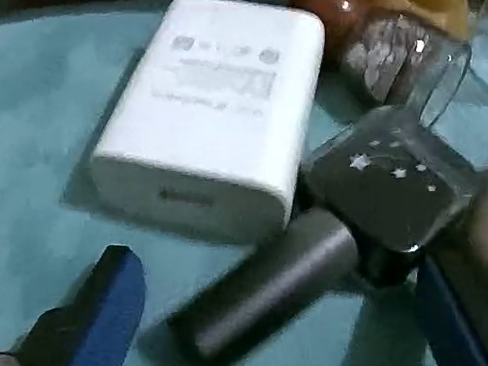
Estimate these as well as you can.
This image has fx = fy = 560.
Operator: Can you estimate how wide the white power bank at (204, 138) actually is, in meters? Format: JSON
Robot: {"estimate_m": 0.043}
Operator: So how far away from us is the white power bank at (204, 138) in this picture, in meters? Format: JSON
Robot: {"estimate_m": 0.118}
